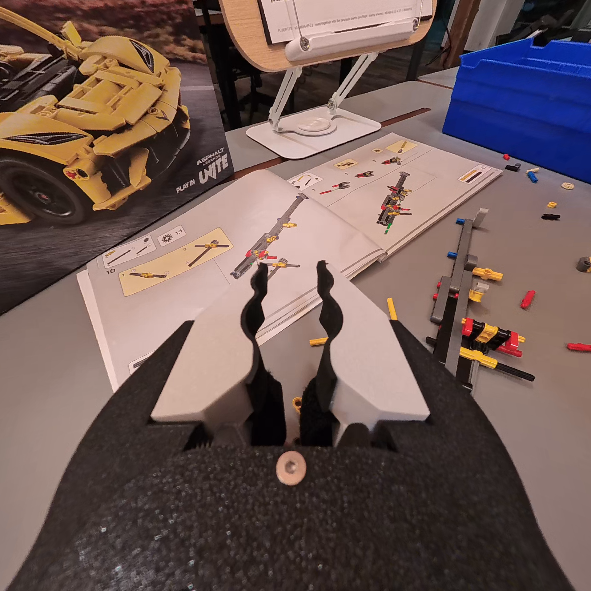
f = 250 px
(1) Depth estimate for the white document stand located at x=313, y=128, please. (in inches) Tell me briefly.
Solution: Maybe 18 in.
(2) What's the camera's distance to the open instruction booklet located at x=223, y=230 (inches)? Answer in a sentence.
Solution: I'd say 11 in.
(3) Of the spot at x=498, y=24 and the spot at x=308, y=219, which has the smaller depth? Tell me briefly.
Solution: the spot at x=308, y=219
(4) Which is closer to where the photo was taken from, the spot at x=149, y=287 or the spot at x=532, y=414? Answer in a sentence.
Solution: That would be the spot at x=532, y=414.
